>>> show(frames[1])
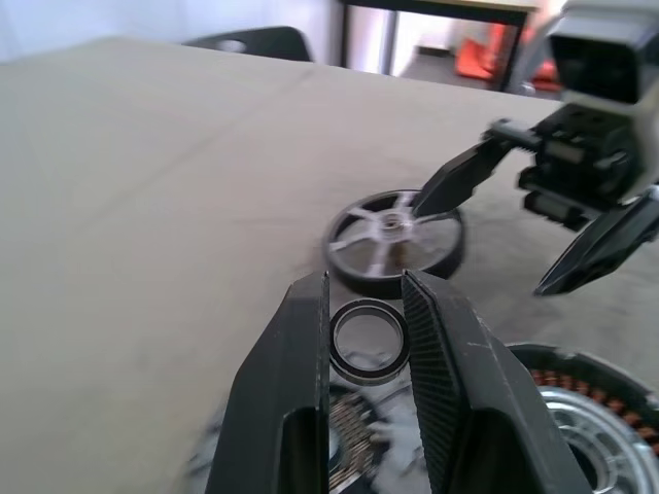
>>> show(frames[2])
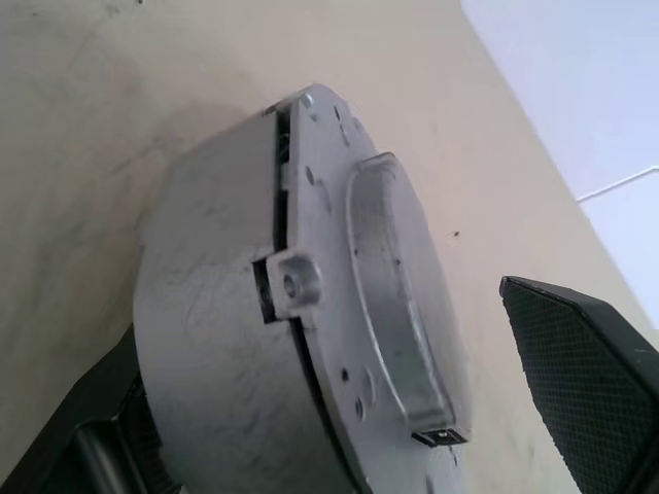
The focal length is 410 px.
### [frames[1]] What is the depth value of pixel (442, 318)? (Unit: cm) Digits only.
7.3

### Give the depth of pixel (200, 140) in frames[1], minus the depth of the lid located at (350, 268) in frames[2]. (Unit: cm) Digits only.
33.6

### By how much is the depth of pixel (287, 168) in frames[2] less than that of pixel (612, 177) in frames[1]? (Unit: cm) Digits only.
13.3

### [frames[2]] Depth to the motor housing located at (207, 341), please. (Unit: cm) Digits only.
5.6

